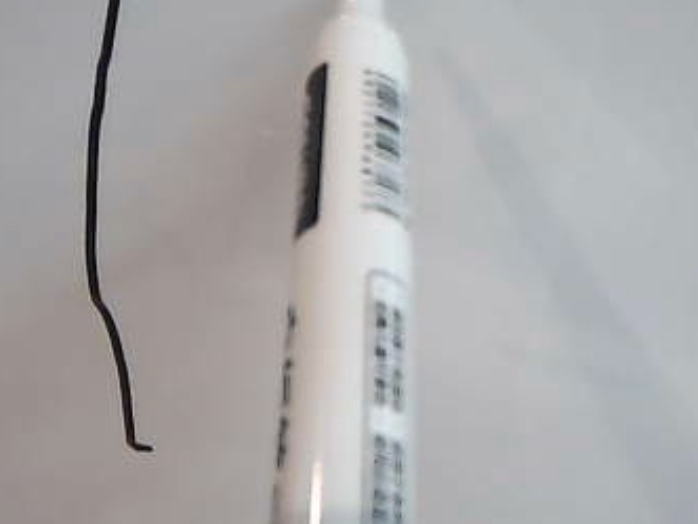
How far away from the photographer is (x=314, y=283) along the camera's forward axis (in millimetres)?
110

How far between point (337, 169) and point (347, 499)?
4.1 centimetres

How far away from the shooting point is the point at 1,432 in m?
0.251

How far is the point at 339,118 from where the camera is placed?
0.123 meters

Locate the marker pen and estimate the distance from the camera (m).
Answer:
(352,365), 0.104 m

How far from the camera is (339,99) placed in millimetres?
124

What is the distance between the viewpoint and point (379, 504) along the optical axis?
98 millimetres

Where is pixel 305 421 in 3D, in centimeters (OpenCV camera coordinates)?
(-0.5, 1.7, 10.1)

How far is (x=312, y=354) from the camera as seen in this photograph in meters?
0.105

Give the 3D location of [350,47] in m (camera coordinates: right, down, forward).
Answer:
(0.000, -0.029, 0.129)

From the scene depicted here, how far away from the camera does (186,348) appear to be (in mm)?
224

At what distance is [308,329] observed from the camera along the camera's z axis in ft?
0.351
